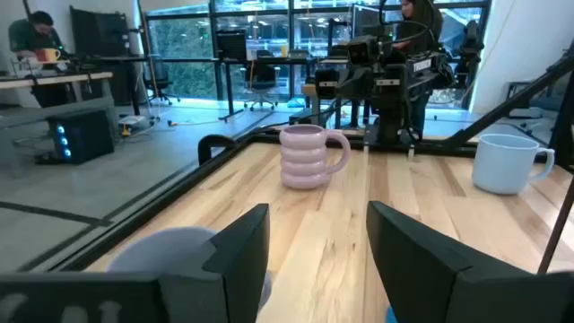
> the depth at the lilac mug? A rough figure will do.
52 centimeters
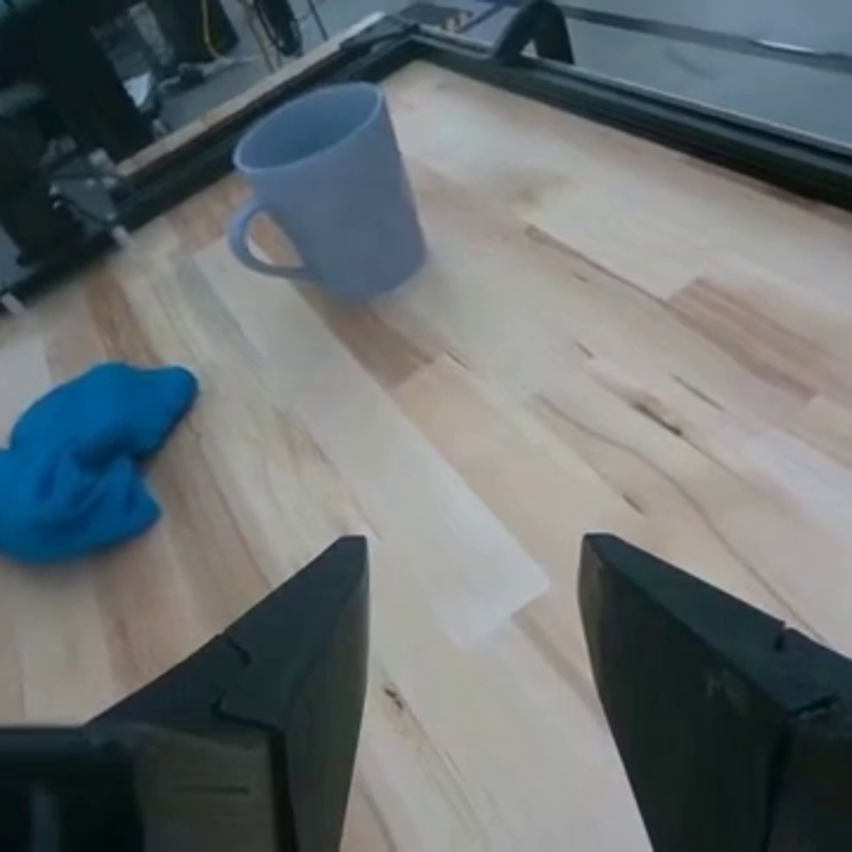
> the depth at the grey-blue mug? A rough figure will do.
39 centimeters
